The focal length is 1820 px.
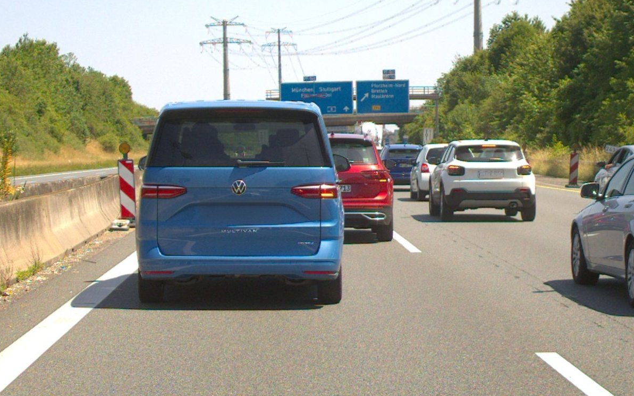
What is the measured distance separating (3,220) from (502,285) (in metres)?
5.22

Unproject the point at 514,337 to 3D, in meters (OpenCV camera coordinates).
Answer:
(1.50, 1.06, 13.91)

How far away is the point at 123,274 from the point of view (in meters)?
20.4

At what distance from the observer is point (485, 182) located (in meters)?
33.5

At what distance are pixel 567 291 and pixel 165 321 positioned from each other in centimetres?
494

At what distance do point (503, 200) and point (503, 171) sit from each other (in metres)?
0.53

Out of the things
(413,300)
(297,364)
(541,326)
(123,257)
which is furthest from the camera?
(123,257)

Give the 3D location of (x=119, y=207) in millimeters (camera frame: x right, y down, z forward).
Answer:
(-3543, 169, 32706)

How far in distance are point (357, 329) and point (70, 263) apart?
8187 mm

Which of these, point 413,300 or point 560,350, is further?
point 413,300

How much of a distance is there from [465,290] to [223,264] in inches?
137

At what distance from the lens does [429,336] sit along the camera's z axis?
46.6 ft

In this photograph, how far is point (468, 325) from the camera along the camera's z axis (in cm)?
1491

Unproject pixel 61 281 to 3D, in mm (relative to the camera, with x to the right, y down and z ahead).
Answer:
(-2746, 887, 19595)

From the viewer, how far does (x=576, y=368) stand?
12.2 metres

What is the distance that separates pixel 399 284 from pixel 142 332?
5230 mm

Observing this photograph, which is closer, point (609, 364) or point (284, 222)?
point (609, 364)

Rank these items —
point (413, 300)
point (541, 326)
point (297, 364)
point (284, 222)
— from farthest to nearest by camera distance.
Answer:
1. point (413, 300)
2. point (284, 222)
3. point (541, 326)
4. point (297, 364)

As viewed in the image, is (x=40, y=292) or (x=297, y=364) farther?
(x=40, y=292)

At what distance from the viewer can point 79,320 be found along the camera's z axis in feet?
49.9

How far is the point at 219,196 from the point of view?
16.0m

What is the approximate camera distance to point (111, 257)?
2341 centimetres

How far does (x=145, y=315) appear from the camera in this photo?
15.6 meters
